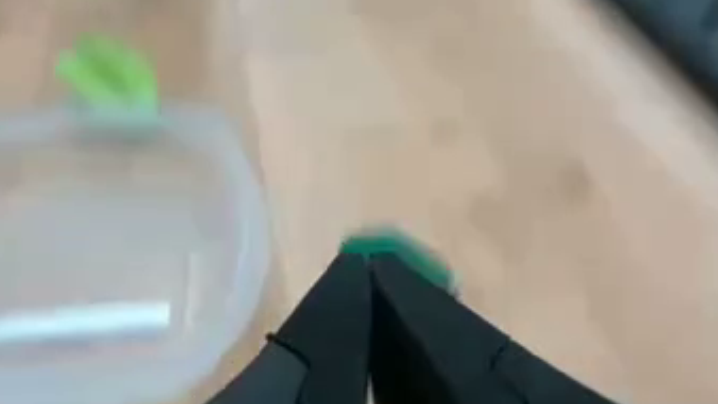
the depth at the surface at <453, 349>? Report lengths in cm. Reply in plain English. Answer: The depth is 7.2cm.
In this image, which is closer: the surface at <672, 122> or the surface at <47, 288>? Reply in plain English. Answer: Looks like the surface at <47, 288>.
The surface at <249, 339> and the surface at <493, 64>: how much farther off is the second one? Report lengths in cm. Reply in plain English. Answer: Around 20.6cm, I think.
